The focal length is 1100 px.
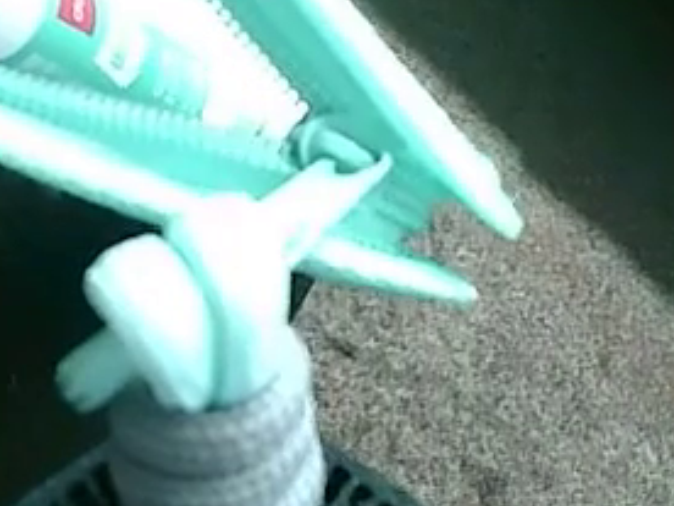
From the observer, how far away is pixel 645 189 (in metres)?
0.334

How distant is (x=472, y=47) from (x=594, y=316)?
0.089m

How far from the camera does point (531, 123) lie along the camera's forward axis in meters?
0.332

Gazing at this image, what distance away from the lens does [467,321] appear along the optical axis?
0.305 m

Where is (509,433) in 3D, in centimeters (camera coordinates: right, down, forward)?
(4.6, 4.9, 29.7)

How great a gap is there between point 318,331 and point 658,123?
0.130 m

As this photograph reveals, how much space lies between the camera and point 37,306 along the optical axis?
276 millimetres

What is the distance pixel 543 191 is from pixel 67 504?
0.237 meters

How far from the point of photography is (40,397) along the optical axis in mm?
269

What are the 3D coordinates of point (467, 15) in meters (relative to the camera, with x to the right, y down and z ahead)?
(0.040, -0.073, 0.340)

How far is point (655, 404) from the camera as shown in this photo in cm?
31.0

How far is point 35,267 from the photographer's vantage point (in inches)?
10.99

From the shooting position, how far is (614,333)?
0.315m

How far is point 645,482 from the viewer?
30.1 centimetres

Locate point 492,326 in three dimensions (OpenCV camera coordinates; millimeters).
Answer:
(43, 20, 306)
